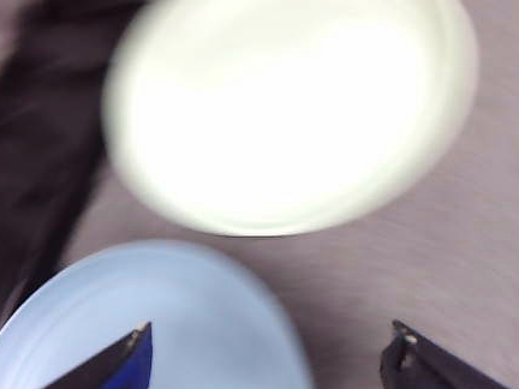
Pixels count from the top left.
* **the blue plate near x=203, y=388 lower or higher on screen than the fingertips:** Lower
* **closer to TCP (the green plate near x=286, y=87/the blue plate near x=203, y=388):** The blue plate
